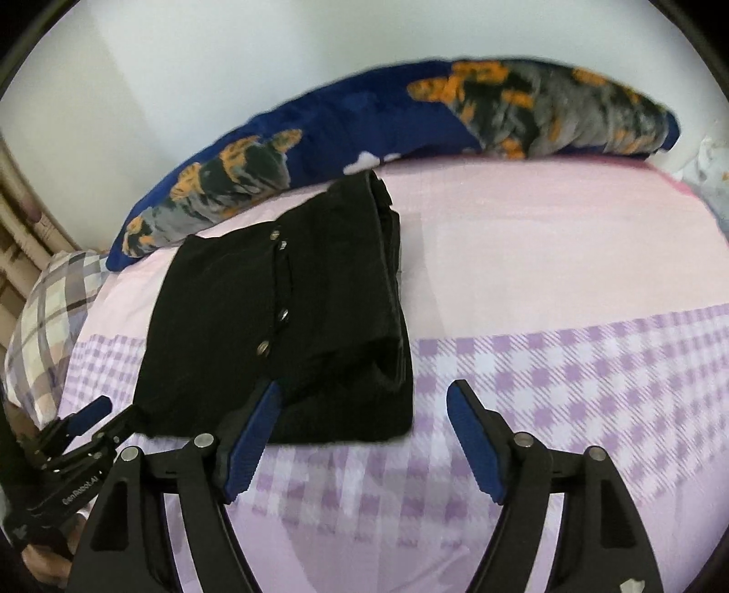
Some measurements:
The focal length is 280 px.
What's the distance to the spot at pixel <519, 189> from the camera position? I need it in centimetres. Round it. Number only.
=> 25
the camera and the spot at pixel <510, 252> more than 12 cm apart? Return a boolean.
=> true
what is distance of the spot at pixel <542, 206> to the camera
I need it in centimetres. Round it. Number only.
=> 23
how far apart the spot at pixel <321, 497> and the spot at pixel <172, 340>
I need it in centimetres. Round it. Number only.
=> 20
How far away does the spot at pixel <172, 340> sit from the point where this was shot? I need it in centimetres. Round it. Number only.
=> 23
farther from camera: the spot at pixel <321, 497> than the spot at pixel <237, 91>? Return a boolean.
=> false
